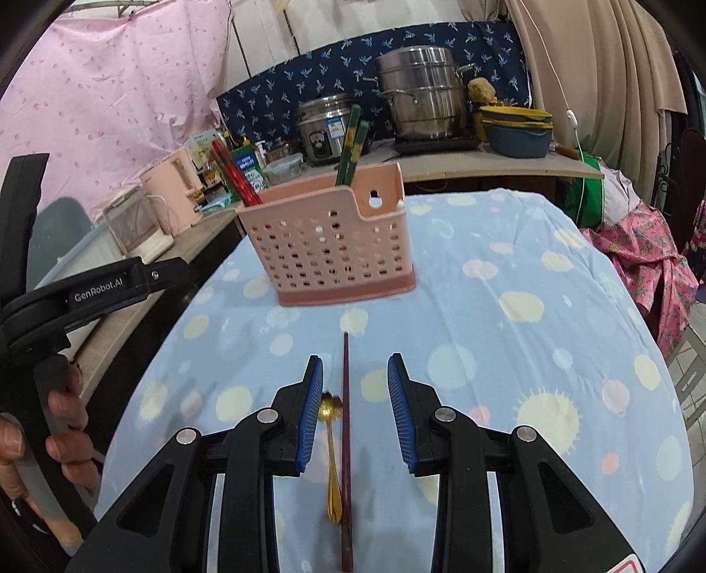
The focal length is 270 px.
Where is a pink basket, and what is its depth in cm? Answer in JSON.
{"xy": [327, 243], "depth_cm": 29.2}
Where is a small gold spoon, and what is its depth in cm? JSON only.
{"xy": [329, 408], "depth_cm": 22.6}
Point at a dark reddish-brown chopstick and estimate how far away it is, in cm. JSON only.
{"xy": [347, 524], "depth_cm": 14.7}
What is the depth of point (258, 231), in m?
0.291
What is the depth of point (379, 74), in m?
0.665
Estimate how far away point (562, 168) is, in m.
0.516
